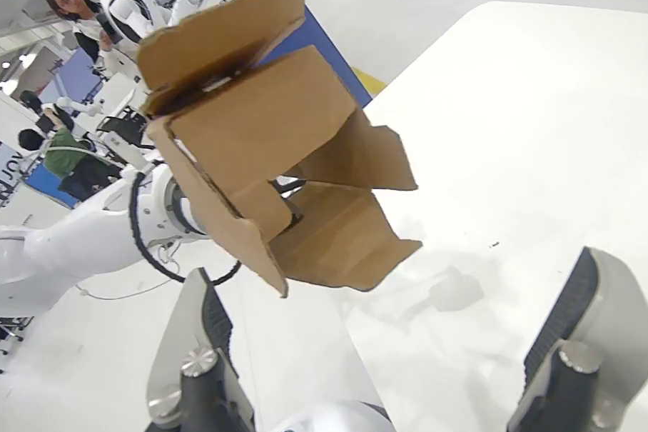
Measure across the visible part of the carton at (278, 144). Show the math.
Physical span ≈ 13.2 cm
Opposite edges: (202, 12), (362, 290)
Span in the image = √((362 - 202)² + (290 - 12)²) = 321 px
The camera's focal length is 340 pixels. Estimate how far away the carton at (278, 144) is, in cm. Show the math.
Distance from the camera = focal length · physical span / span in the image = 340 · 13.2 / 321 = 14.0 cm
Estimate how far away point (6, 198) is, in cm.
398.8
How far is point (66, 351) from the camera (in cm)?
284.7
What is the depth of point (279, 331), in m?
1.553
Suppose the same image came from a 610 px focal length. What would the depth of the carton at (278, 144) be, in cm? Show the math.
Distance from the camera = focal length · physical span / span in the image = 610 · 13.2 / 321 = 25.1 cm
